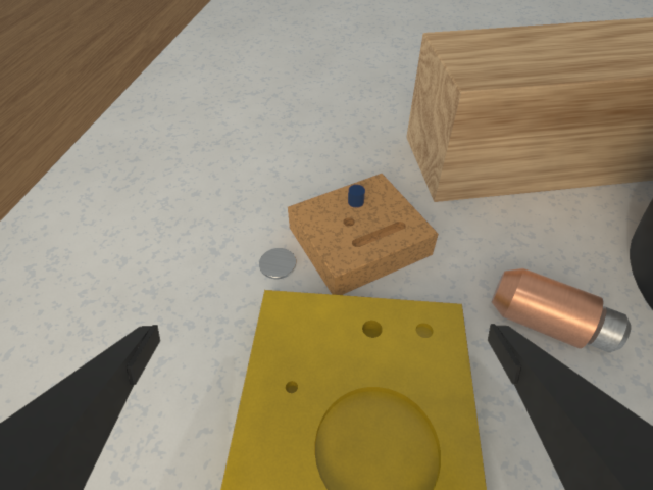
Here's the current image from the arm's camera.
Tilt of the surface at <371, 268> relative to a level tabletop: 90°
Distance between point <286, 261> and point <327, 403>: 3.3 in
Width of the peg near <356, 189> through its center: 0.4 in
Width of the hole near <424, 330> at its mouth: 0.3 in
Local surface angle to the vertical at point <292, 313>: 90°
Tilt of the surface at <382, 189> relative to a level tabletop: 0°
